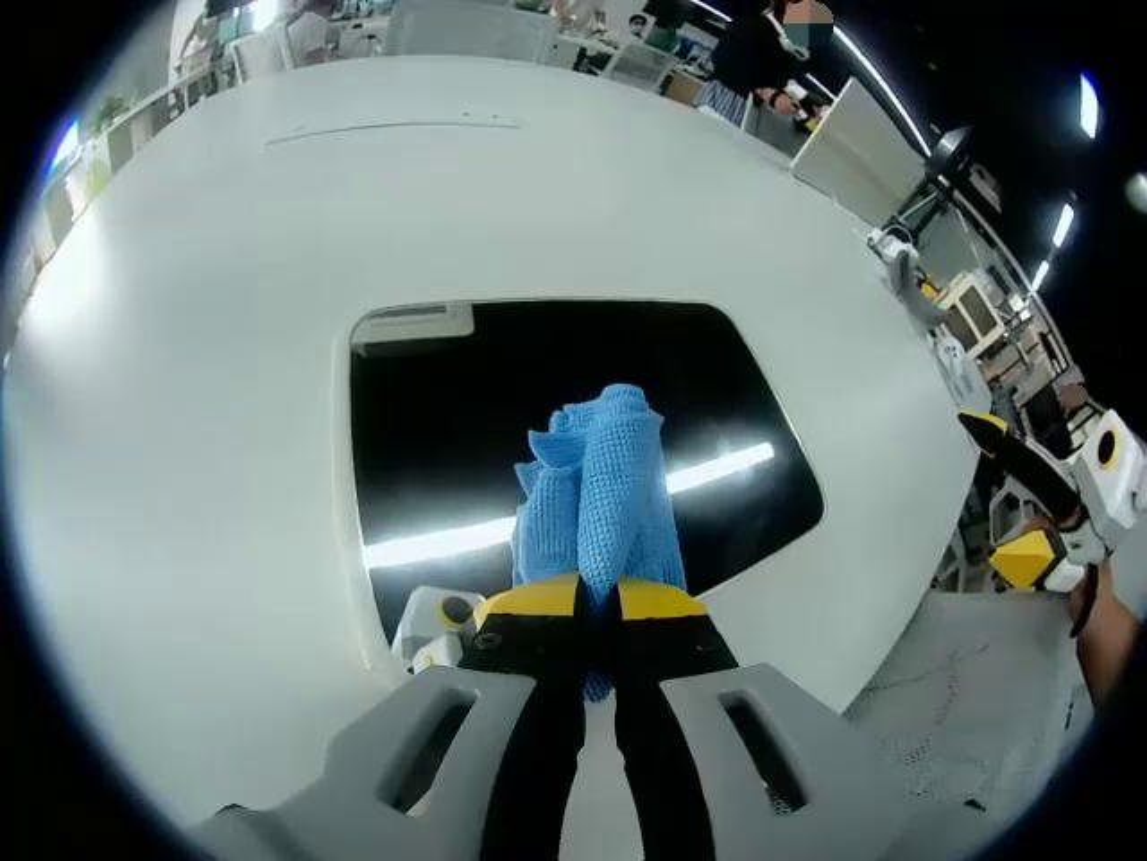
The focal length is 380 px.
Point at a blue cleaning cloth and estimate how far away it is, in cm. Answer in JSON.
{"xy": [595, 515], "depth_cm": 12.4}
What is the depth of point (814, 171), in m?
0.720
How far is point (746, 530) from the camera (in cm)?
17.0
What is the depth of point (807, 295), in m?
0.344
